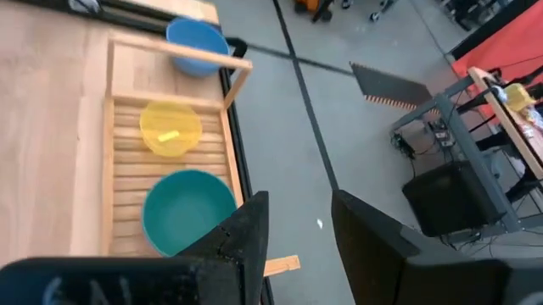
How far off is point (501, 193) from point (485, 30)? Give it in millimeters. Somewhere around 3554 mm.
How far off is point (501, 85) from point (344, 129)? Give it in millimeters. Somewhere around 1304 mm.
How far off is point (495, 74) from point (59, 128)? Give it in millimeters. Somewhere around 2940 mm.
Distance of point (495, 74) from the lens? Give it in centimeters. It's about 226.4 cm away.
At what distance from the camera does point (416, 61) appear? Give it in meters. 3.867 m from the camera.
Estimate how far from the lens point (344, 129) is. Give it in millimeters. Roughly 2319 mm.
